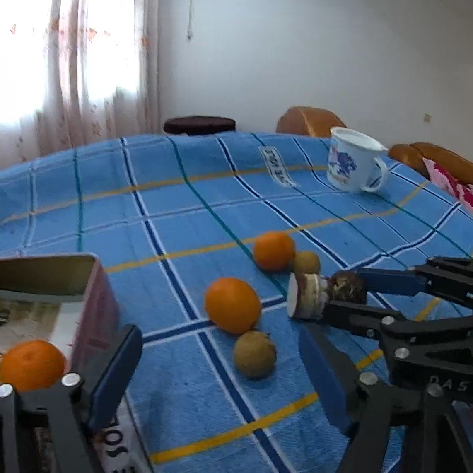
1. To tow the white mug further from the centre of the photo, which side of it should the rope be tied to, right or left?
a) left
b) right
b
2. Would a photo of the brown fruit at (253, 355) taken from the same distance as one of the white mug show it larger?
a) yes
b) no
b
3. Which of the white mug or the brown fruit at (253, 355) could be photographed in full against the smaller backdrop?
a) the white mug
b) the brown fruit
b
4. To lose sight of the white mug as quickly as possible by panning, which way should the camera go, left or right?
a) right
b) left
b
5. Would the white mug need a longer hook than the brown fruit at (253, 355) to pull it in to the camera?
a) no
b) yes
b
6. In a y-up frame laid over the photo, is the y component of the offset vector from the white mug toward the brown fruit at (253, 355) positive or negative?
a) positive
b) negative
b
